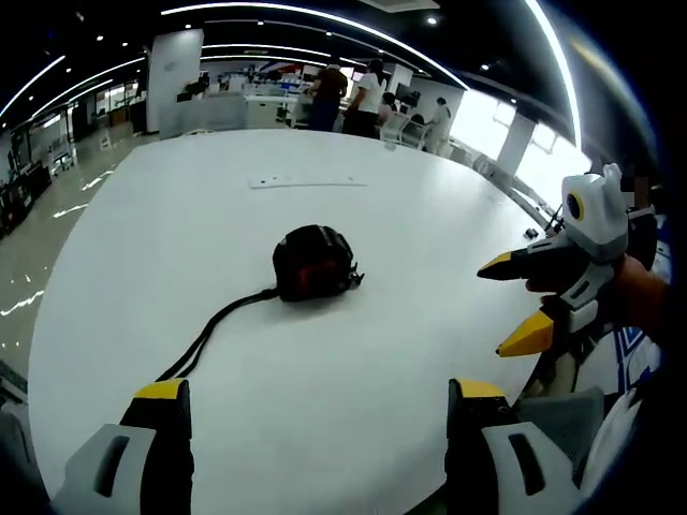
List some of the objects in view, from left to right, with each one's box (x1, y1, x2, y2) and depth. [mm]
1. black tape measure: [157, 225, 364, 381], 223 mm
2. white plastic strip: [249, 174, 368, 189], 469 mm
3. white chair: [380, 113, 409, 145], 2896 mm
4. white chair: [400, 120, 430, 150], 3216 mm

